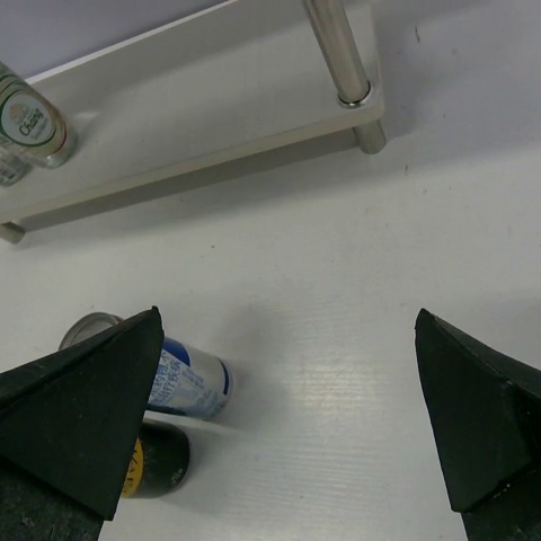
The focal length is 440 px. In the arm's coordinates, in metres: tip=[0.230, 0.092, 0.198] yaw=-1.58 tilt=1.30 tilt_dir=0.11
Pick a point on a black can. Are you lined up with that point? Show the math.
Black can: pixel (161, 455)
Going straight down, the gripper lands at: (400, 395)
Error right in the picture ≈ -0.173 m
Error up in the picture ≈ -0.042 m
Picture right, in the arm's axes = (cos(yaw), sin(yaw)) = (cos(-1.58), sin(-1.58)) = (-0.009, -1.000)
Picture up, in the arm's axes = (-sin(yaw), cos(yaw)) = (1.000, -0.009)
Move = error right × picture right + error up × picture up = -0.173 × (-0.009, -1.000) + (-0.042) × (1.000, -0.009) = (-0.040, 0.173) m
New position = tip + move = (0.230, 0.092) + (-0.040, 0.173) = (0.190, 0.265) m
Length of the move = √((-0.040)² + 0.173²) = 0.178 m
Lined up (within 0.02 m)? 0.178 ≥ 0.02, so no
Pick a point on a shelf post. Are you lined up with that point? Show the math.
Shelf post: pixel (331, 28)
Going straight down, the gripper lands at: (400, 395)
Error right in the picture ≈ -0.002 m
Error up in the picture ≈ 0.220 m
Picture right, in the arm's axes = (cos(yaw), sin(yaw)) = (cos(-1.58), sin(-1.58)) = (-0.009, -1.000)
Picture up, in the arm's axes = (-sin(yaw), cos(yaw)) = (1.000, -0.009)
Move = error right × picture right + error up × picture up = -0.002 × (-0.009, -1.000) + 0.220 × (1.000, -0.009) = (0.220, 0.000) m
New position = tip + move = (0.230, 0.092) + (0.220, 0.000) = (0.450, 0.092) m
Length of the move = √(0.220² + 0.000²) = 0.220 m
Lined up (within 0.02 m)? 0.220 ≥ 0.02, so no
